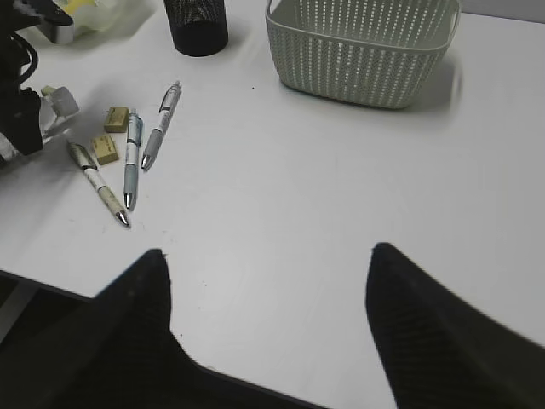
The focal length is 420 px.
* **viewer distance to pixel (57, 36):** 15.0 inches
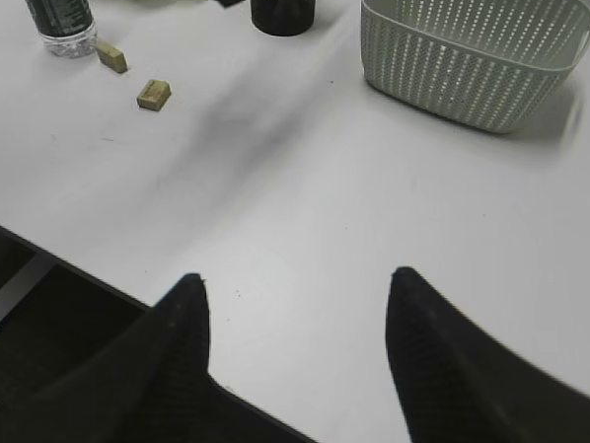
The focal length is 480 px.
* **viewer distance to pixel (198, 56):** 21.2 inches
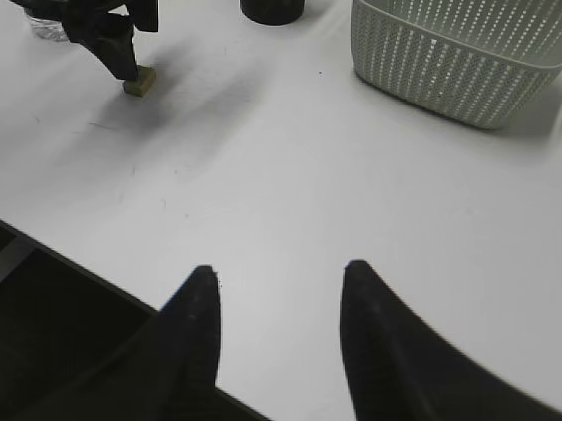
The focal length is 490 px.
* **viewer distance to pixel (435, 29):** 22.1 inches
